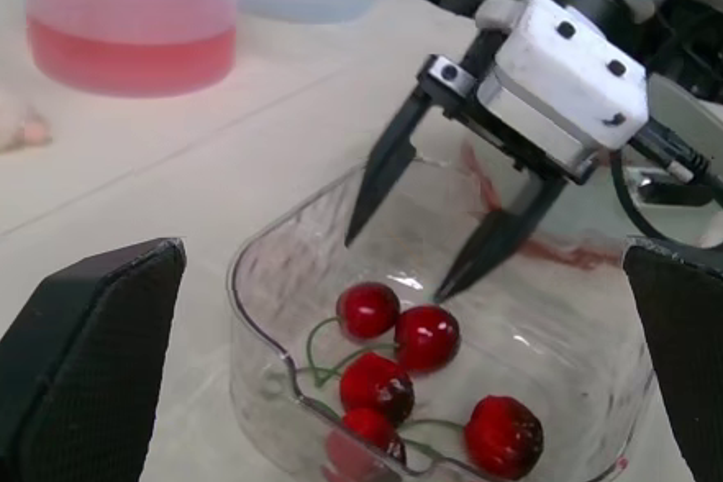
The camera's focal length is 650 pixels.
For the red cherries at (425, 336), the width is 2.8 cm.
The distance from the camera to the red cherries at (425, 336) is 28.7 cm.
